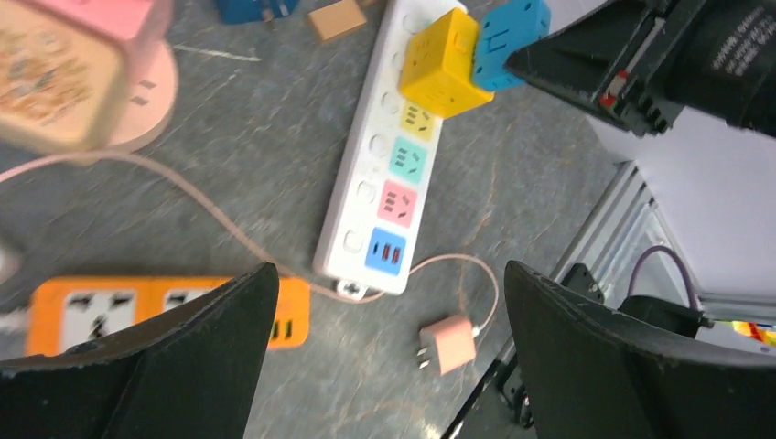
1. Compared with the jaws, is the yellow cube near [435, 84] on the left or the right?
right
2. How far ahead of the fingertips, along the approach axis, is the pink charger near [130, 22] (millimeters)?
127
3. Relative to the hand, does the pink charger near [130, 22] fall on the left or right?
left
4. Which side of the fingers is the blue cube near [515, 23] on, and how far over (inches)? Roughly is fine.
4 right
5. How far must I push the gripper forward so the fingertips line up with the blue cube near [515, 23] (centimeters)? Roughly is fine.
21
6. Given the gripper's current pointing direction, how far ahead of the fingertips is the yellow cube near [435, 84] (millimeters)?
212
